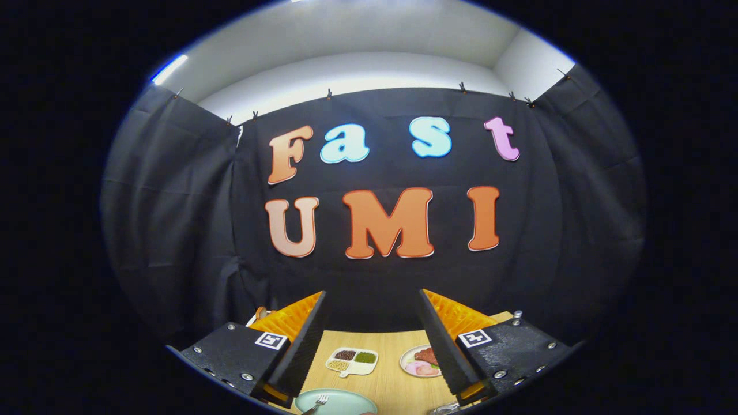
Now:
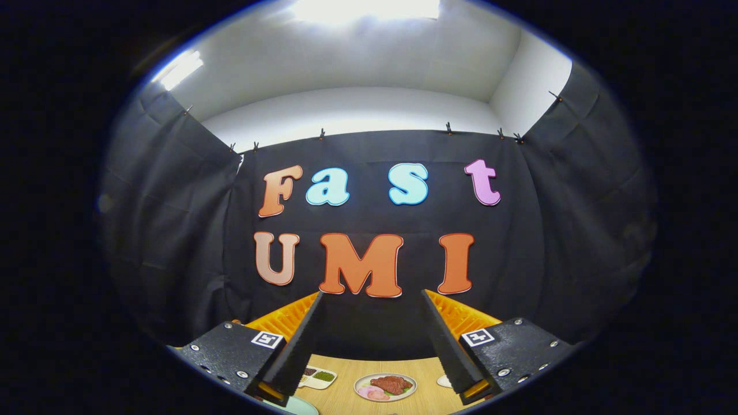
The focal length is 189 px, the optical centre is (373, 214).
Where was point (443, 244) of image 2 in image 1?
[471, 197]
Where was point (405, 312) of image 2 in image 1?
[438, 272]
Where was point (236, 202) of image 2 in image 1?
[241, 173]
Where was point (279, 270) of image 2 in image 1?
[298, 239]
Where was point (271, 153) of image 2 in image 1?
[274, 119]
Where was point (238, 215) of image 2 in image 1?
[244, 187]
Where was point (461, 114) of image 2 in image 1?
[469, 78]
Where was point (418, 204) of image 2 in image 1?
[443, 156]
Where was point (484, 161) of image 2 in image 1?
[501, 119]
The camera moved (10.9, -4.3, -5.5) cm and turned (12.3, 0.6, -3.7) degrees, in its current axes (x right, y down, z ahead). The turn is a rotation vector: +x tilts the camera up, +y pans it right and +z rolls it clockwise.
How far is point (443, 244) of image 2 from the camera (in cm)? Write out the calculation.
Match in image 1: (471, 197)
Lens distortion: too large to triangulate
Depth by eye: about 81.7 cm
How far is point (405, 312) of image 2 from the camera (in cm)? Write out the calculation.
Match in image 1: (438, 272)
Lens distortion: too large to triangulate
Depth by eye: about 72.7 cm
